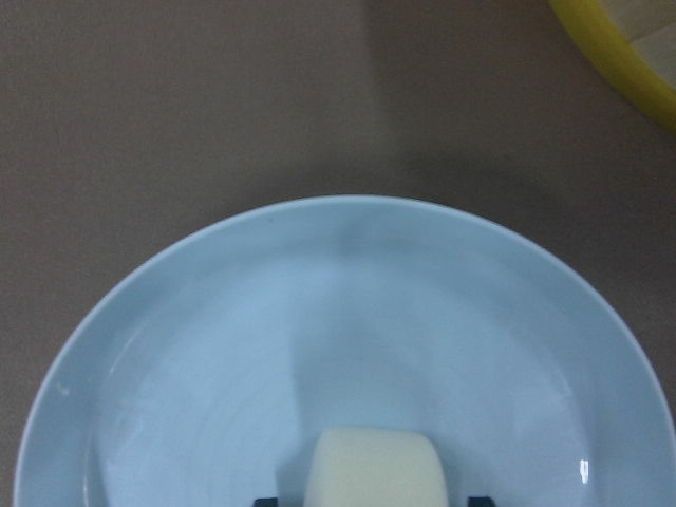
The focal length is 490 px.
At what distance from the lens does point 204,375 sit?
14.7 centimetres

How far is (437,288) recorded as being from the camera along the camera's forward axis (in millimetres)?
144

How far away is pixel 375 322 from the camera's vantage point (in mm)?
147

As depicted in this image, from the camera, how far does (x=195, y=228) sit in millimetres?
146

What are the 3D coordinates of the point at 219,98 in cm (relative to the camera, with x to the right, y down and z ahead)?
(-3.4, -4.5, 14.1)

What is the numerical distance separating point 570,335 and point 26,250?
0.161 m

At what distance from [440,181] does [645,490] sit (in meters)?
0.108

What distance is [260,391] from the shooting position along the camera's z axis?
149 millimetres

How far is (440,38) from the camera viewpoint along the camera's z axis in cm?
14.0

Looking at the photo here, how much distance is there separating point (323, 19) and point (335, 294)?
0.257 feet

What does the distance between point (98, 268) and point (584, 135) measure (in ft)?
0.490

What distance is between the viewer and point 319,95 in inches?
5.57

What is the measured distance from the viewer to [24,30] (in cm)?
13.7

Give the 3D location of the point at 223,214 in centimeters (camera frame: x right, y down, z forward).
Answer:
(-3.4, -1.2, 14.5)

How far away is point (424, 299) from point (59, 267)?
109 mm

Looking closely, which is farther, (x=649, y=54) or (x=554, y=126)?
(x=554, y=126)

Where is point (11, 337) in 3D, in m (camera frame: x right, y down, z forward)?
(-0.099, 0.025, 0.149)

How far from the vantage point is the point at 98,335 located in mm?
130

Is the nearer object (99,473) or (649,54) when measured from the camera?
(649,54)

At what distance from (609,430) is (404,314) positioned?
70mm
